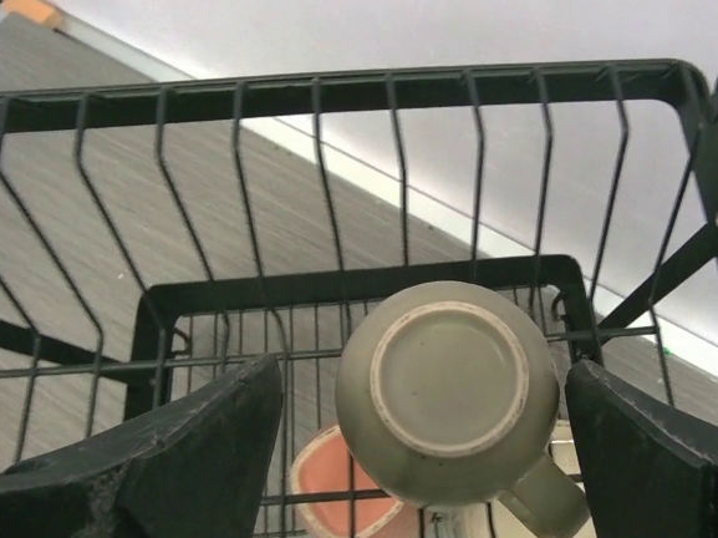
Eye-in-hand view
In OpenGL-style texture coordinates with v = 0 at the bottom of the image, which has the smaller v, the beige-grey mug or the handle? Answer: the handle
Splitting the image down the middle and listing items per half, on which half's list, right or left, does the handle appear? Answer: right
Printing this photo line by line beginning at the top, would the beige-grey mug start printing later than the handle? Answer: no
